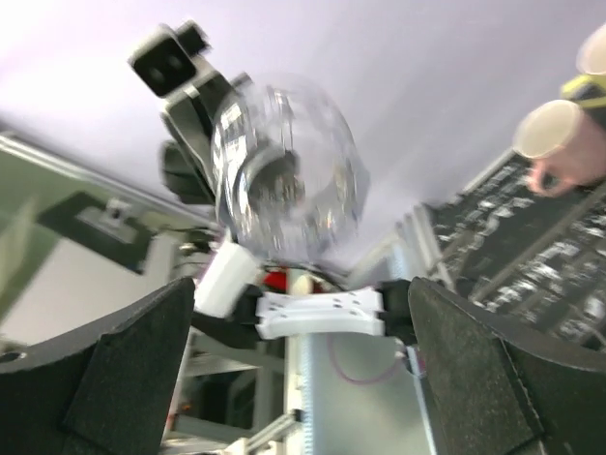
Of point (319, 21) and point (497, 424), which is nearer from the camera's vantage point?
point (497, 424)

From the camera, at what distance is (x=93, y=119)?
2.335 ft

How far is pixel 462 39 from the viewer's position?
2.022 feet

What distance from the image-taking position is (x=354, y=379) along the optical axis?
80.8 centimetres

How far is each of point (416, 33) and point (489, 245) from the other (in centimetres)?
37.3

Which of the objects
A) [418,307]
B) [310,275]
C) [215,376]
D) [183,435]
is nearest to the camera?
[418,307]

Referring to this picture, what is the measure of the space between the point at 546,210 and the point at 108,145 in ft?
2.60

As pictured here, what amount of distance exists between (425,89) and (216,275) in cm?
48.5

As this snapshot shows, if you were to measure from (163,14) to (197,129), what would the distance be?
415 millimetres

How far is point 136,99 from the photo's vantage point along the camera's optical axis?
0.68 m

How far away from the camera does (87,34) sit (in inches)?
23.85

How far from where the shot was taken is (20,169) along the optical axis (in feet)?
8.78

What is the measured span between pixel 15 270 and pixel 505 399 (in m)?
4.28

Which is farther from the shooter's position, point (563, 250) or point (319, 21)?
point (319, 21)

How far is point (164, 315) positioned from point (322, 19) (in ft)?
1.98

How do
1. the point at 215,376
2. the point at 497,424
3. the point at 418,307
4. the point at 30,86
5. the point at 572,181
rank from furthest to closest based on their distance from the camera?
the point at 215,376
the point at 30,86
the point at 572,181
the point at 418,307
the point at 497,424

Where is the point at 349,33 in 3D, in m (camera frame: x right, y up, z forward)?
(0.075, 0.313, 0.611)

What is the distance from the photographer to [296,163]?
15.3cm

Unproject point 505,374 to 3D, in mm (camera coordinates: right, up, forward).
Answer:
(40, -29, 74)

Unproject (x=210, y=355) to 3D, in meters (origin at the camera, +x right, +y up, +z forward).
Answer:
(-0.634, -0.876, 2.573)

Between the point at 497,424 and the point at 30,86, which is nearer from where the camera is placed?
the point at 497,424

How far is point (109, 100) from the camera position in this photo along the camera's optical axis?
683 millimetres

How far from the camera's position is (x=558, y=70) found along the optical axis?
2.115 ft
